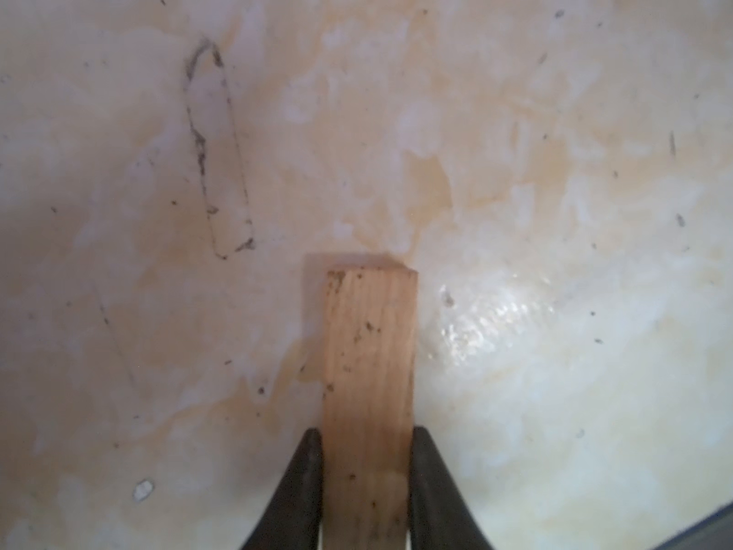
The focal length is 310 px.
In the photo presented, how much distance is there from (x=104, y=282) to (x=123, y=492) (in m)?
0.06

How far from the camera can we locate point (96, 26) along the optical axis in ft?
0.28

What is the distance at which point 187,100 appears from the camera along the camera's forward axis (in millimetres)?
87

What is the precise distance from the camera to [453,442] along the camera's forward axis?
10.0 centimetres

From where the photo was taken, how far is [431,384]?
0.10 meters

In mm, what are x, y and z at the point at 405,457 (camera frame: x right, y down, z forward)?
(10, 45, 82)

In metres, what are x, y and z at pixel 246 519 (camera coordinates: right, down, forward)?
(-0.039, 0.074, 0.100)

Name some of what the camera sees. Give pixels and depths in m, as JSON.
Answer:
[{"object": "tan block", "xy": [369, 352], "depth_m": 0.080}]

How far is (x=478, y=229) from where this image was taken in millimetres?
94

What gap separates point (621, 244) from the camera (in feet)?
0.32

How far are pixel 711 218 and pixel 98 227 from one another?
0.609 feet

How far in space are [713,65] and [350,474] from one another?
0.499 feet

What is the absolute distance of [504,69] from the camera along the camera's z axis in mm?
90

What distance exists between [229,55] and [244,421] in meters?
0.10

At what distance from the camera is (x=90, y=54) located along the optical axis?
3.34 inches
